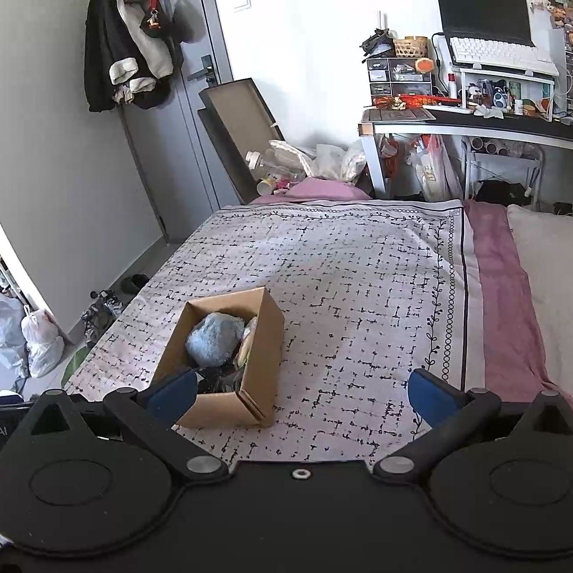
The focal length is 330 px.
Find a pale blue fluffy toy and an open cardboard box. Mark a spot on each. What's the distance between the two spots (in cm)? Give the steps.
Pale blue fluffy toy: at (213, 339), depth: about 48.0 cm
Open cardboard box: at (260, 347), depth: about 43.5 cm
Difference in the image plane: about 7.8 cm
Depth difference = 48.0 - 43.5 = 4.5 cm
Distance = sqrt(difference in the image plane^2 + depth difference^2) = sqrt(7.8^2 + 4.5^2) = 9.0 cm
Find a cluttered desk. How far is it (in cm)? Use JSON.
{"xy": [489, 120], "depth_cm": 71.6}
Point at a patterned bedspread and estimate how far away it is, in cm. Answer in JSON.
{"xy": [336, 273], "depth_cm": 64.9}
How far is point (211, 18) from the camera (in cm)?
102.4
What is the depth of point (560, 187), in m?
0.962
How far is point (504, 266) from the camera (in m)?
0.551
